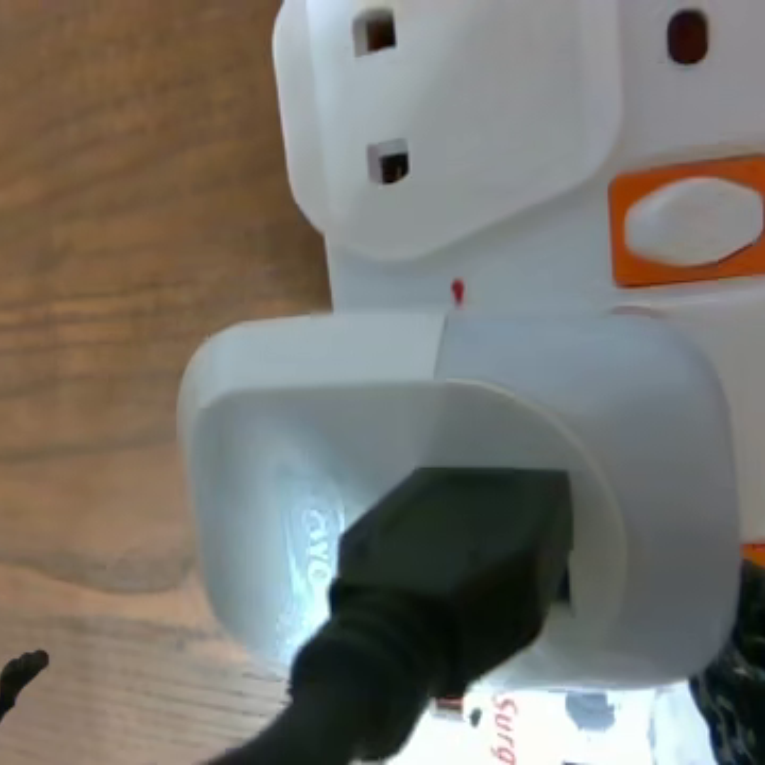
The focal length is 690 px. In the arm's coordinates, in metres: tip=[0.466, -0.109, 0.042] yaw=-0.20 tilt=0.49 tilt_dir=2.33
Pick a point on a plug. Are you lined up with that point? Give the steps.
Plug: at (449, 96)
Going straight down, the gripper lands at: (302, 632)
Gap right in the picture: about 0.014 m
Gap up in the picture: about 0.072 m
Picture right, in the arm's axes = (cos(yaw), sin(yaw)) = (cos(-0.20), sin(-0.20)) = (0.980, -0.199)
Picture up, in the arm's axes = (-sin(yaw), cos(yaw)) = (0.199, 0.980)
Move = gap right * picture right + gap up * picture up = 0.014 * (0.980, -0.199) + 0.072 * (0.199, 0.980) = (0.028, 0.068) m
New position = tip + move = (0.466, -0.109) + (0.028, 0.068) = (0.494, -0.041) m
Length of the move = sqrt(0.028^2 + 0.068^2) = 0.074 m
Lined up (within 0.02 m)? 0.074 >= 0.02, so no
